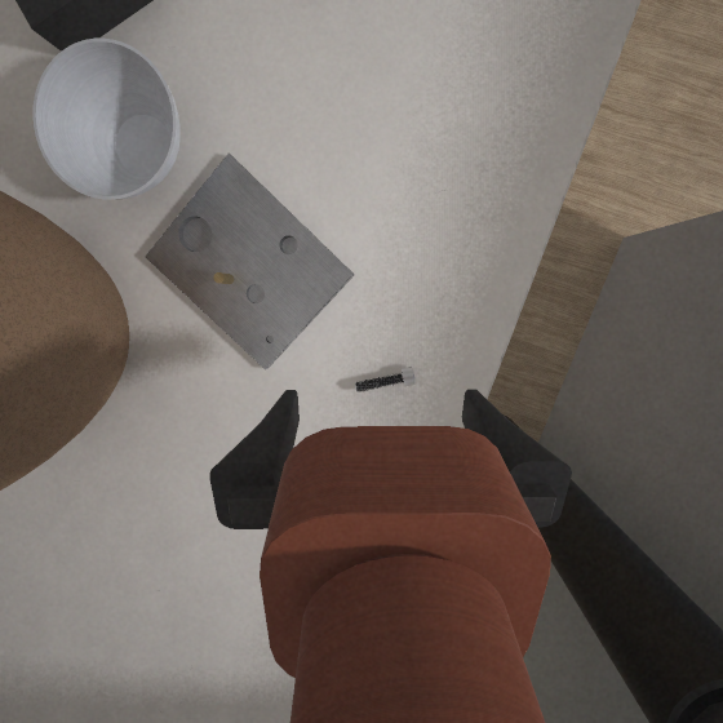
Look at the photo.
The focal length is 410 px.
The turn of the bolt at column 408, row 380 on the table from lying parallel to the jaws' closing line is 13 deg.
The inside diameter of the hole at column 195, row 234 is 23mm.
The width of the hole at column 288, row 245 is 12mm.
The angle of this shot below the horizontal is 81 deg.
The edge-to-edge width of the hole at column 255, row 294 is 13mm.
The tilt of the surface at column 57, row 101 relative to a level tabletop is 67 deg.
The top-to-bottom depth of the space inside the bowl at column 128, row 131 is 37mm.
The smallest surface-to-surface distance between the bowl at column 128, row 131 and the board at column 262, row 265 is 19mm.
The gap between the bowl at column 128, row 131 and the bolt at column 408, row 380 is 169mm.
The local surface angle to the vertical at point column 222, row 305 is 90 deg.
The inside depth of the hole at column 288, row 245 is 7mm.
